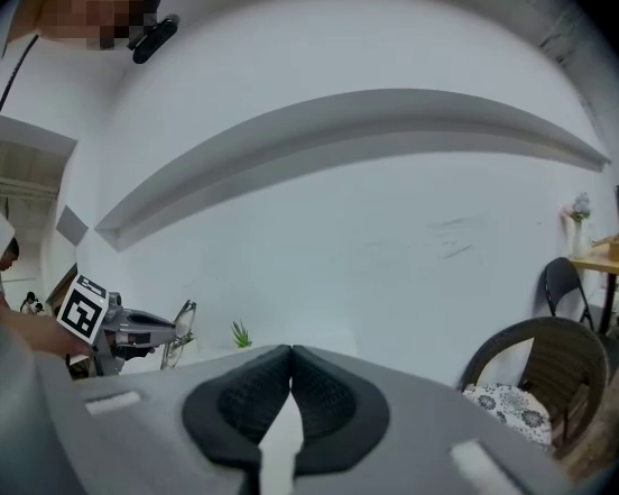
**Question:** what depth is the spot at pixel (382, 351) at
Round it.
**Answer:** The estimated depth of the spot at pixel (382, 351) from the camera is 53 cm.

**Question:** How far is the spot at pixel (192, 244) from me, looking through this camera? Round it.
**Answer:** The range from the camera to the spot at pixel (192, 244) is 61 cm.

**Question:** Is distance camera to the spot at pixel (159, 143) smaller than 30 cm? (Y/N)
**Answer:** N

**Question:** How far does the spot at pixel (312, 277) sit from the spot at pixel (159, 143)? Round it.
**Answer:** The spot at pixel (159, 143) and the spot at pixel (312, 277) are 81 cm apart.

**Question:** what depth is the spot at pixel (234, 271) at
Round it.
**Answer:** The spot at pixel (234, 271) appears at a camera distance of 59 cm.

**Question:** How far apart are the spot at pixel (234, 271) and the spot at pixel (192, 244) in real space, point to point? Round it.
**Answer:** The estimated distance from the spot at pixel (192, 244) to the spot at pixel (234, 271) is 24 cm.

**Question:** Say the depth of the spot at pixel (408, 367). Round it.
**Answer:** From where the picture was taken, the spot at pixel (408, 367) is about 51 cm away.

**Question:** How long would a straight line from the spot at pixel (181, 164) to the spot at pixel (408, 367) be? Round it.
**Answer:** A straight line from the spot at pixel (181, 164) to the spot at pixel (408, 367) would be 115 cm long.

